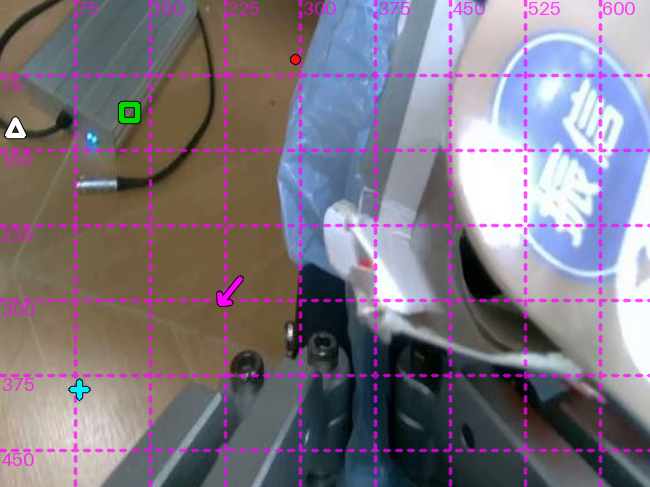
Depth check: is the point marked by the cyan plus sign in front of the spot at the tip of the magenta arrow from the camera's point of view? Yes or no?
yes
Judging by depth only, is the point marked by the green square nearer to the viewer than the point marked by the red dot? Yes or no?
yes
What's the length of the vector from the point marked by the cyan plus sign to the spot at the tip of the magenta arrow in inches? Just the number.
7.2
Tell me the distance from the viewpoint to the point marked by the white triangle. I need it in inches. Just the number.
20.0
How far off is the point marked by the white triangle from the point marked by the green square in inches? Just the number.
5.7
